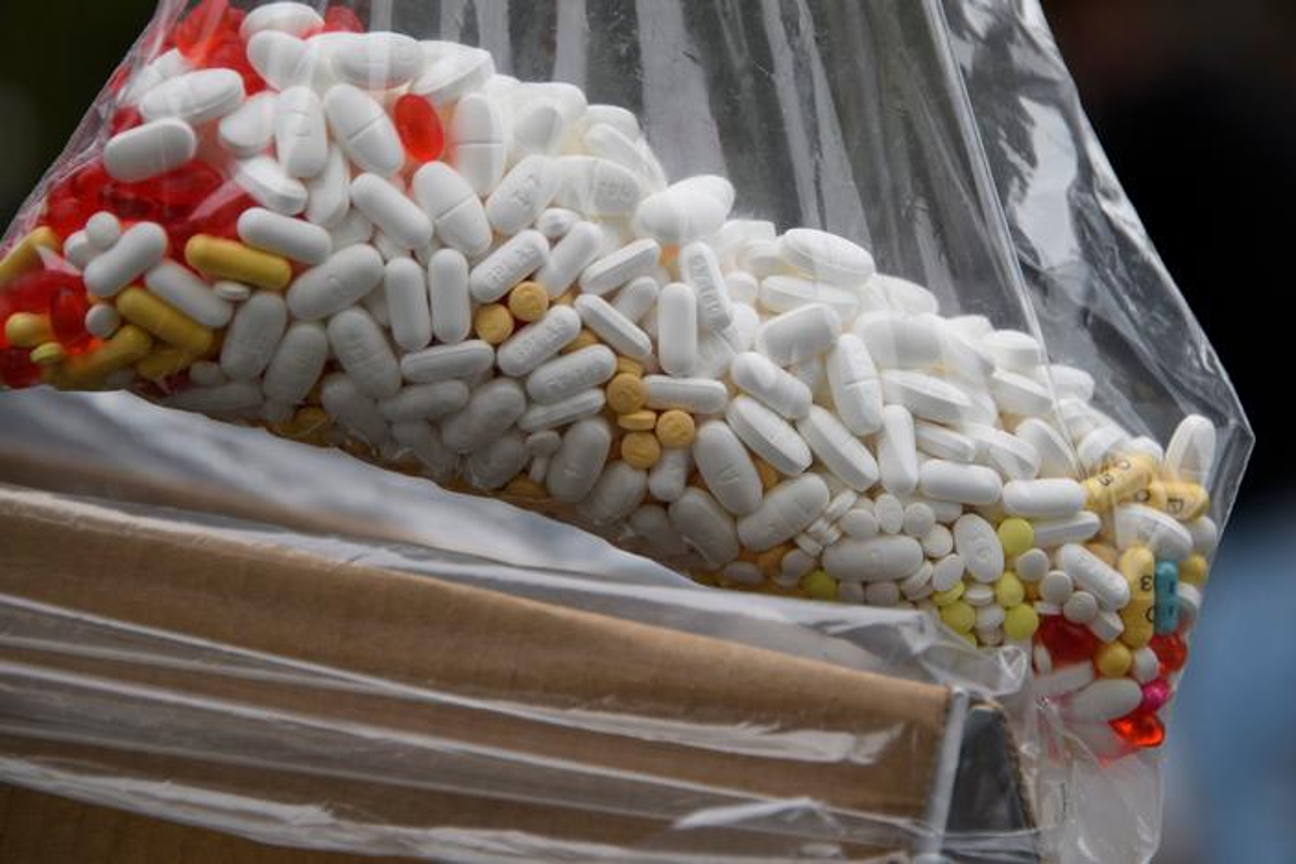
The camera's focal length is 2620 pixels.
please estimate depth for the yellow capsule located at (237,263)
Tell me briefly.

About 44.9 centimetres from the camera.

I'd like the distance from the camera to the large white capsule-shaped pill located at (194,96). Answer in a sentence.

That's 46.0 centimetres.

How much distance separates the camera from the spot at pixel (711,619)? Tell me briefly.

Estimated at 44.3 centimetres.

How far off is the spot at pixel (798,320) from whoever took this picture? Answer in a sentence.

It's roughly 47.1 centimetres from the lens.

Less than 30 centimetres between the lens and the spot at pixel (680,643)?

No.

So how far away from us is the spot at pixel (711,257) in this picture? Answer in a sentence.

It's about 47.2 centimetres away.

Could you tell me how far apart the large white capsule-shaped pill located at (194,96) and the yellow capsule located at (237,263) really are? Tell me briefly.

Estimated: 3.3 centimetres.

